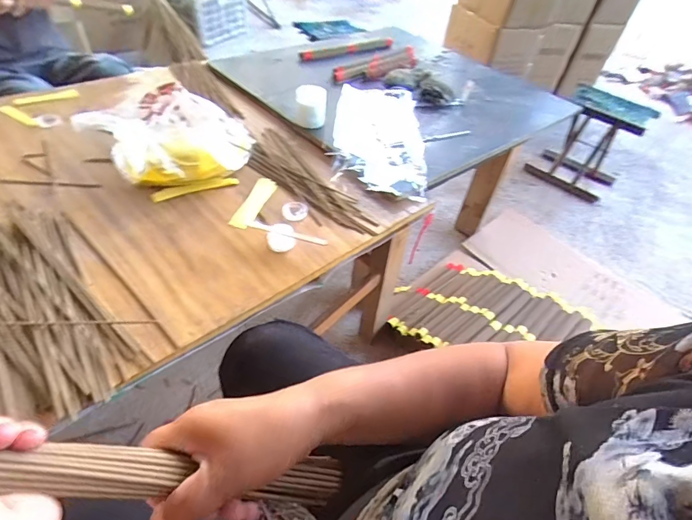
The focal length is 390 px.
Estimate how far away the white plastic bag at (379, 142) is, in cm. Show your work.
Endpoints: (379, 89), (379, 192)
Physical size: about 21.2 cm
Size in pixels = 192 - 89 = 103 px
Distance from the camera = focal length * physical size / size in pixels = 390 * 21.2 / 103 = 80.3 cm
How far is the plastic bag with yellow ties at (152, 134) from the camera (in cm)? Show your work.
Endpoints: (71, 118), (255, 141)
Physical size: about 33.1 cm
Size in pixels = sqrt((255 - 71)^2 + (141 - 118)^2) = 185 px
Distance from the camera = focal length * physical size / size in pixels = 390 * 33.1 / 185 = 69.8 cm
